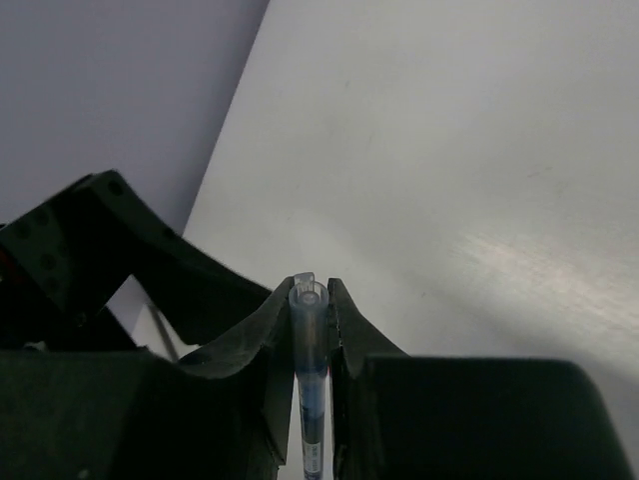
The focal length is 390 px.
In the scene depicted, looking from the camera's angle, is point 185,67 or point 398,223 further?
point 185,67

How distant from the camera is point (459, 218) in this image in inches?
11.16

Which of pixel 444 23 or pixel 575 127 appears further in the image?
pixel 444 23

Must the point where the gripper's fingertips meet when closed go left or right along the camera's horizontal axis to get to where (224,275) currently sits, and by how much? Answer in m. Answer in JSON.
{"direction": "left", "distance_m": 0.044}

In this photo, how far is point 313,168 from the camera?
0.433m

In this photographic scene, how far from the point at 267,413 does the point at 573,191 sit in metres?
0.230

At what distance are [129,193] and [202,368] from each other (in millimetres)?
148

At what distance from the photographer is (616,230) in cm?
21.1

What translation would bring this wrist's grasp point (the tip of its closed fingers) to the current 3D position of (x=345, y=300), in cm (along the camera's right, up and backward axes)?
(1.1, 0.0, 3.2)

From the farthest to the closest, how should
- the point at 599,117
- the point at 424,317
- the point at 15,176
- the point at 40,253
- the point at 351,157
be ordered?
the point at 15,176 > the point at 351,157 > the point at 424,317 > the point at 599,117 > the point at 40,253

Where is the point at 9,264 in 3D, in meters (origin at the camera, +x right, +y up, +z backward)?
(-0.121, -0.010, -0.147)

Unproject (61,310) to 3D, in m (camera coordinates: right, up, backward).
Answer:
(-0.109, -0.030, -0.158)

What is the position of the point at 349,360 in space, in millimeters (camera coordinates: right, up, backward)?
(4, -23, -74)

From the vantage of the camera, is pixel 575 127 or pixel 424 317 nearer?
pixel 575 127

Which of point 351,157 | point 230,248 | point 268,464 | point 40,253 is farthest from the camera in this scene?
point 230,248

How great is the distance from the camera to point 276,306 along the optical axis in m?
0.111

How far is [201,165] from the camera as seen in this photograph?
2.358 ft

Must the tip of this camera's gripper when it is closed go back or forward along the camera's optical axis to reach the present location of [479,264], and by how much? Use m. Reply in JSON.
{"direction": "forward", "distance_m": 0.115}

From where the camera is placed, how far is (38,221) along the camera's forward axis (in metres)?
0.157

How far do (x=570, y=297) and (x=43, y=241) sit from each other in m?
0.262

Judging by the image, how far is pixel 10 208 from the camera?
0.582 metres

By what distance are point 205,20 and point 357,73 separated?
0.381m

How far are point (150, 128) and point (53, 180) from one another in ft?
0.548

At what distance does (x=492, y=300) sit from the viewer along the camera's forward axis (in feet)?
0.825

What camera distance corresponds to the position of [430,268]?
0.291 metres

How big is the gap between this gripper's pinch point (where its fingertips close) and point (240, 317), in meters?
0.065

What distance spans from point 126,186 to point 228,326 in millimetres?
85
